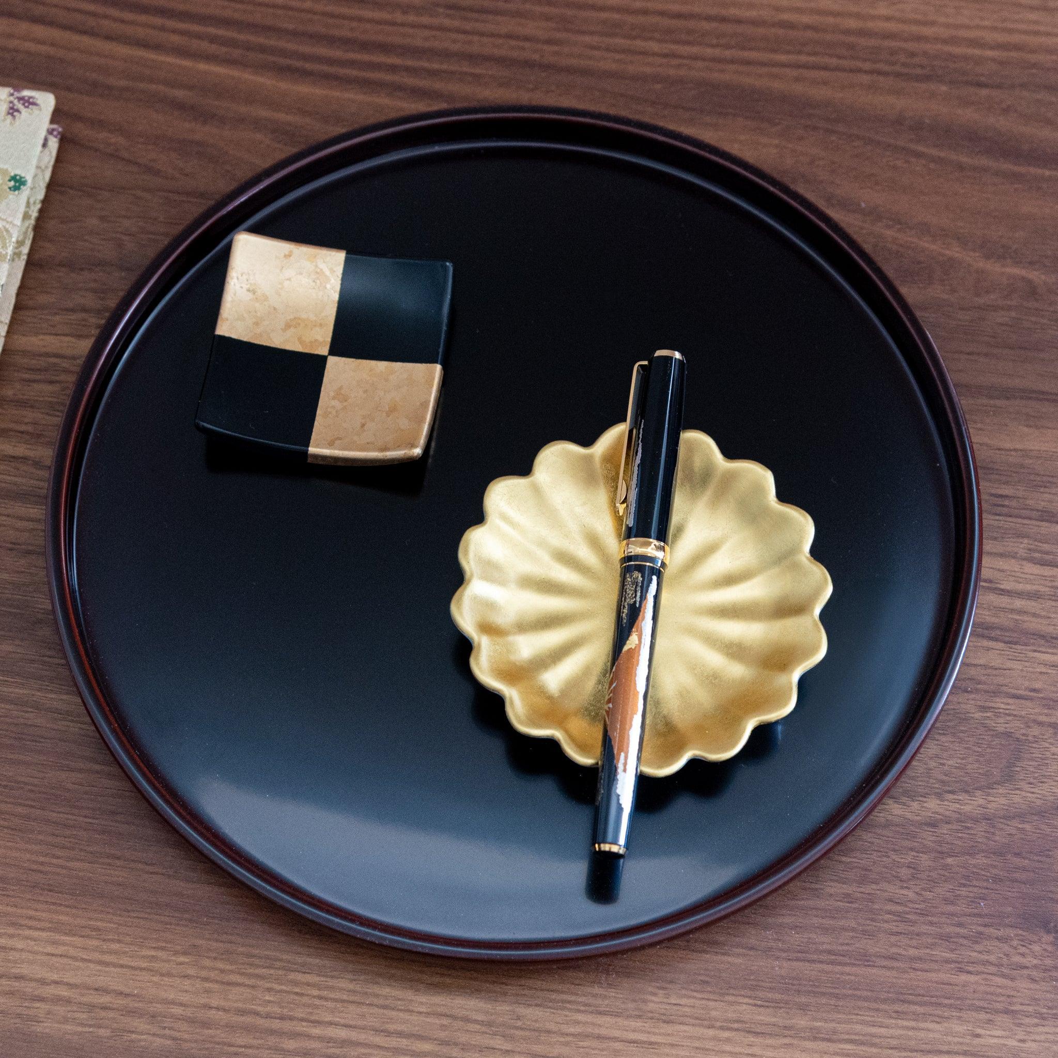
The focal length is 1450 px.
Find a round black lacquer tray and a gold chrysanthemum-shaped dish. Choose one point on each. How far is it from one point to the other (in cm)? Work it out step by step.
Round black lacquer tray: at (359, 566), depth ≈ 38.5 cm
Gold chrysanthemum-shaped dish: at (699, 612), depth ≈ 36.9 cm
Difference across the image ≈ 9.0 cm
Depth difference = 38.5 - 36.9 = 1.6 cm
Total distance = √(difference across the image² + depth difference²) = √(9.0² + 1.6²) = 9.1 cm
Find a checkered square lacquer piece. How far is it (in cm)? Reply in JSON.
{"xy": [326, 353], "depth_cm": 40.0}
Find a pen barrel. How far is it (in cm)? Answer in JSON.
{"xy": [627, 699], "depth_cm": 34.6}
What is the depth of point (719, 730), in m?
0.352
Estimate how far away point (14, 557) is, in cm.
39.9
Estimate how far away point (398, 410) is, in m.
0.393
